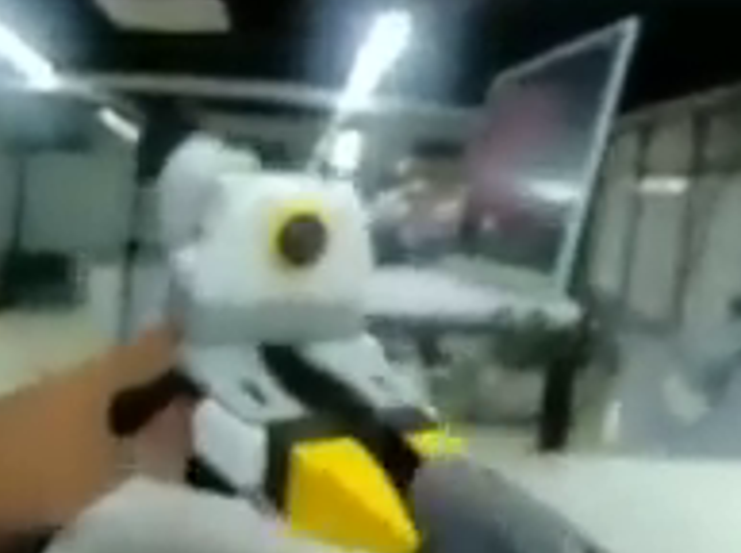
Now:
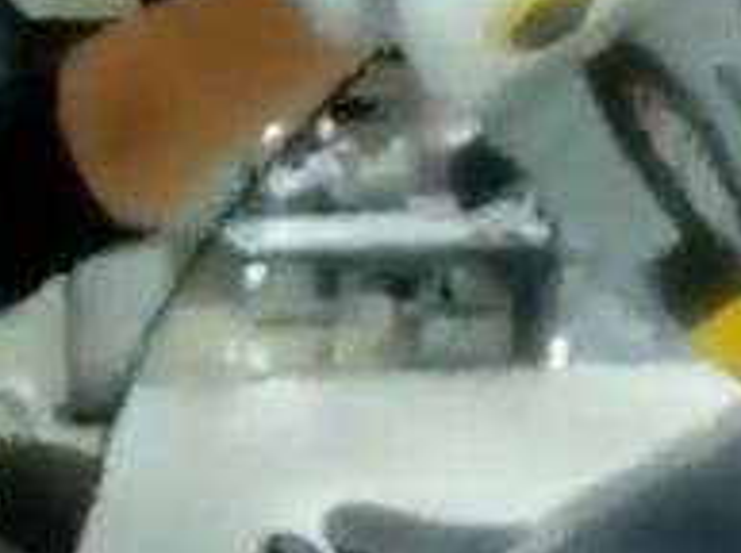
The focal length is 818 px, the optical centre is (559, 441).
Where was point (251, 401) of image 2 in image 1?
hidden
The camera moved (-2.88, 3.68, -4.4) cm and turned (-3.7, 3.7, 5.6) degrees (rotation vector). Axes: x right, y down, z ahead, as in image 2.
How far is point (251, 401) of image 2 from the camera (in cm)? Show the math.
In image 1: hidden, so can't triangulate
Depth ≈ 58.2 cm
